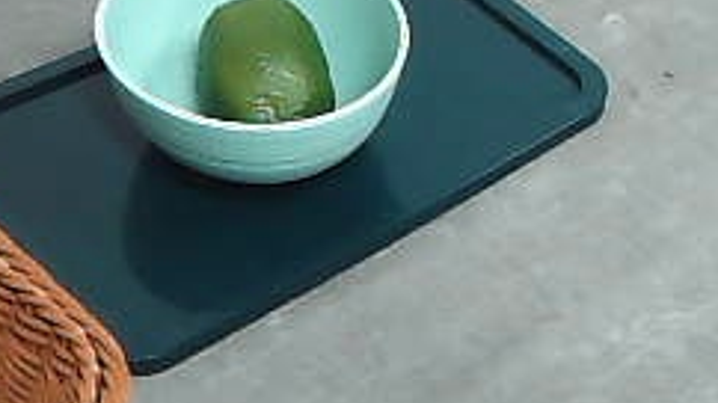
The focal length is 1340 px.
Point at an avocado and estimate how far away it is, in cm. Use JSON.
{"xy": [265, 63], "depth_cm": 53.6}
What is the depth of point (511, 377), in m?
0.51
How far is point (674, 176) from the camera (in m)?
0.60
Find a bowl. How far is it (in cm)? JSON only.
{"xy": [152, 10], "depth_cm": 55.2}
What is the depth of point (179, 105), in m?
0.56
